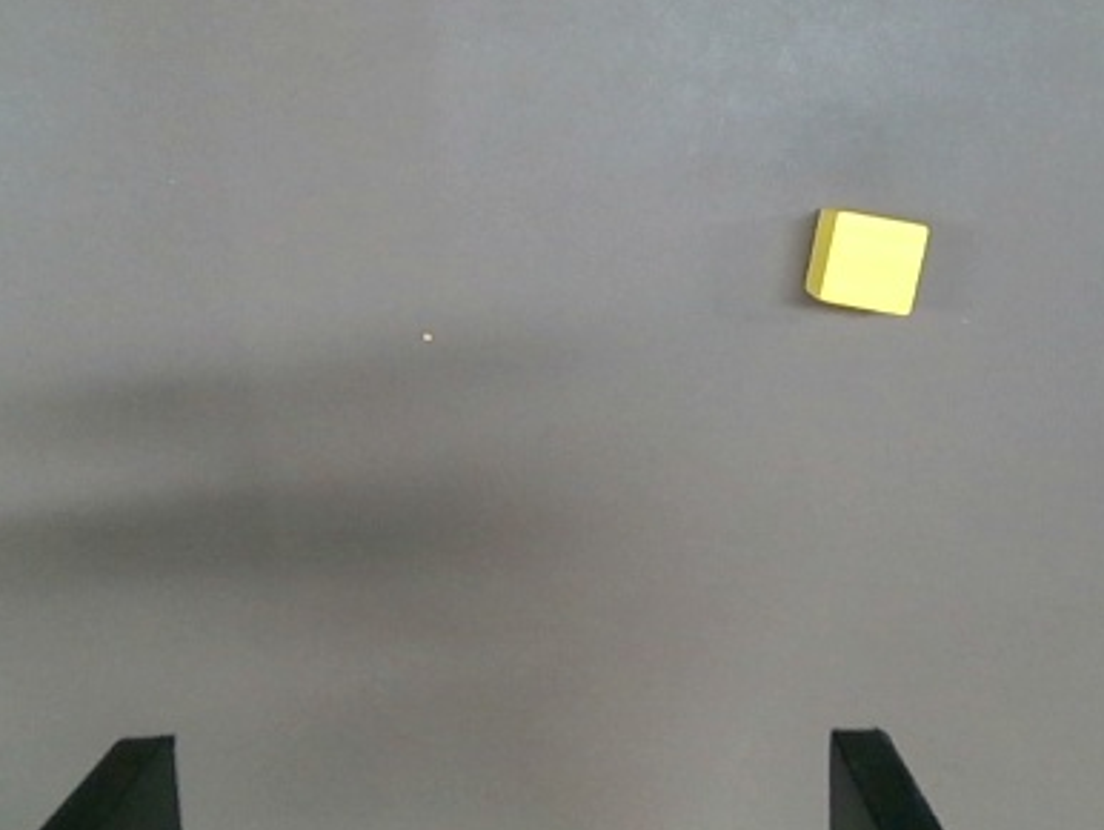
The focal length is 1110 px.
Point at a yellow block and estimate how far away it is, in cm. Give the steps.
Position in the image: (868, 259)
Opposite edges: (814, 252), (918, 272)
Apparent size = sqrt((918 - 814)^2 + (272 - 252)^2) = 106 px
True size: about 5.5 cm
Distance from the camera = focal length * true size / apparent size = 1110 * 5.5 / 106 = 57.6 cm
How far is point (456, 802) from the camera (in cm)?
70.0
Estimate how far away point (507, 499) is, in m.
0.664
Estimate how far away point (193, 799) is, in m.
0.705
